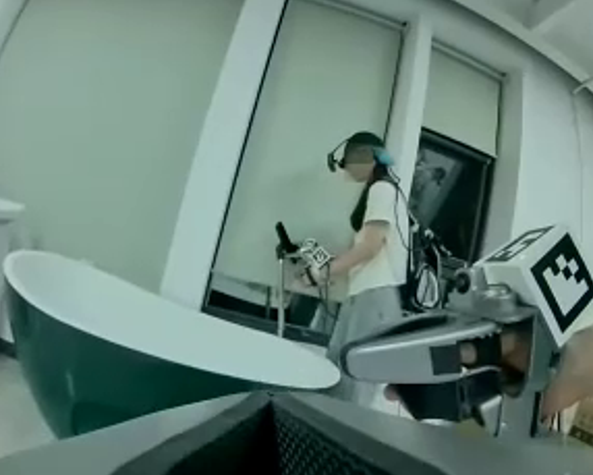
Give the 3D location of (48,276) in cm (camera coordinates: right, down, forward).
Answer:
(-94.7, 15.2, 99.1)

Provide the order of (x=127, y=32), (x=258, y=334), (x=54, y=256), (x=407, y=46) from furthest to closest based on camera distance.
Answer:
(x=407, y=46) > (x=127, y=32) > (x=258, y=334) > (x=54, y=256)

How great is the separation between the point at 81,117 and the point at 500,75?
2.86m

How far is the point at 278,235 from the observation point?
65.14 inches

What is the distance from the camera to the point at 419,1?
5.541 ft

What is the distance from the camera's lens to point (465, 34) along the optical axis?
1792mm

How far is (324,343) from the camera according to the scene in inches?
71.87

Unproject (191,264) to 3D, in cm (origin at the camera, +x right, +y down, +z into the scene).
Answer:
(-50.2, 13.0, 145.3)

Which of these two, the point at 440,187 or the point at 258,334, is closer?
the point at 258,334

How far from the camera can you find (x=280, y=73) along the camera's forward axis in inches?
68.45

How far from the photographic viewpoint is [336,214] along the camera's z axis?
1778 mm

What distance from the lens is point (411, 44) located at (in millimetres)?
1777

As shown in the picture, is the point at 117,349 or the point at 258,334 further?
the point at 258,334

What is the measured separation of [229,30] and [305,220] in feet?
4.13

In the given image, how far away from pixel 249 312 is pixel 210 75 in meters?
1.39

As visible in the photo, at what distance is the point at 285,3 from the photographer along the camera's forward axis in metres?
1.75

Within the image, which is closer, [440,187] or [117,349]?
[117,349]

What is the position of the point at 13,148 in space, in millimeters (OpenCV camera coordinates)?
(-1682, -552, 1421)

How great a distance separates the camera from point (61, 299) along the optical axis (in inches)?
40.21

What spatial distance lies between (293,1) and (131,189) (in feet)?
5.15

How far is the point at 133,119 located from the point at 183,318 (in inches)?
45.30

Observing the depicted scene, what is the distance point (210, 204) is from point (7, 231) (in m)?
1.06

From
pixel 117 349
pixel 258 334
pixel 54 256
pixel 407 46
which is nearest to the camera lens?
pixel 117 349
